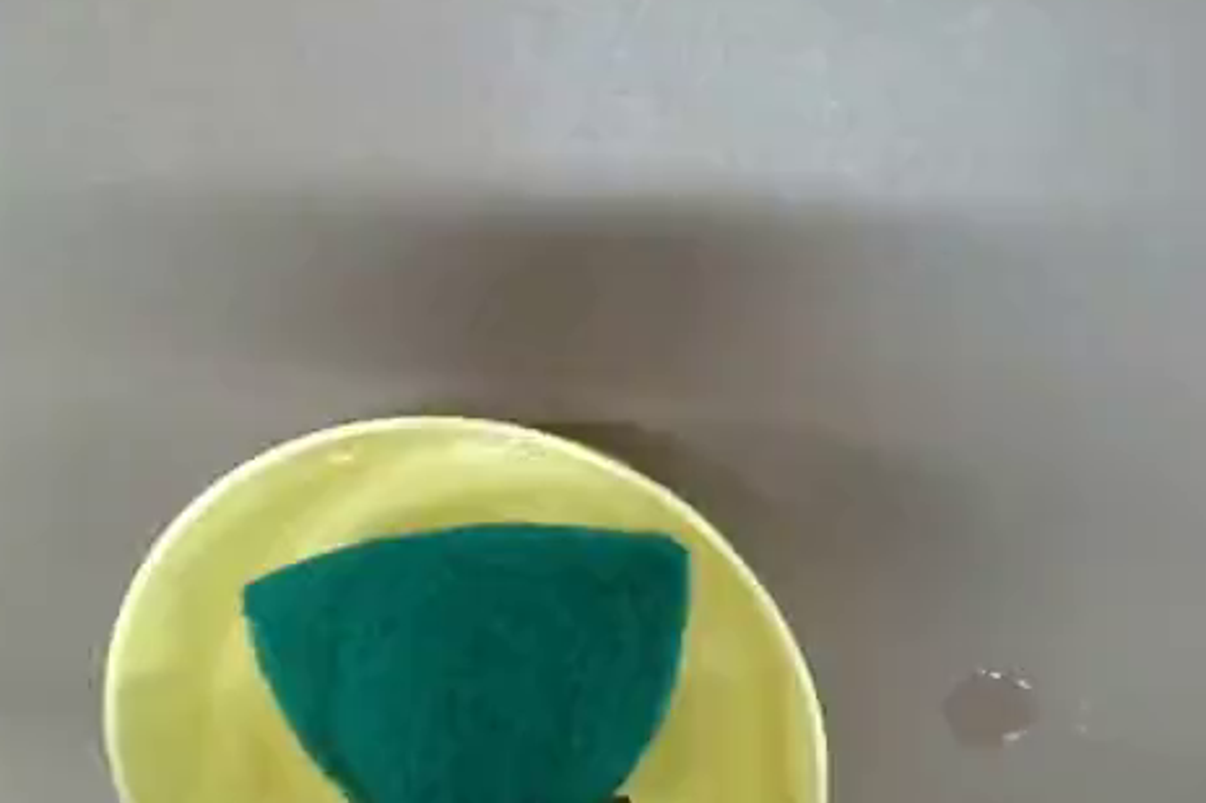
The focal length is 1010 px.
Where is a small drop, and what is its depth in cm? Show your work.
Location: (988, 705)
Edges: (944, 706), (1035, 706)
Apparent span = 1035 − 944 = 91 px
Actual span ≈ 1.7 cm
Depth = focal length × actual span ÷ apparent span = 1010 × 1.7 ÷ 91 = 18.9 cm
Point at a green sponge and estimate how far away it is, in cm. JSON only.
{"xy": [474, 676], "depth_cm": 12.7}
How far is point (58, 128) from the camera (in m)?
0.18
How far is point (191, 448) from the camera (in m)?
0.20
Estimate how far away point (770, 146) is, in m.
0.17
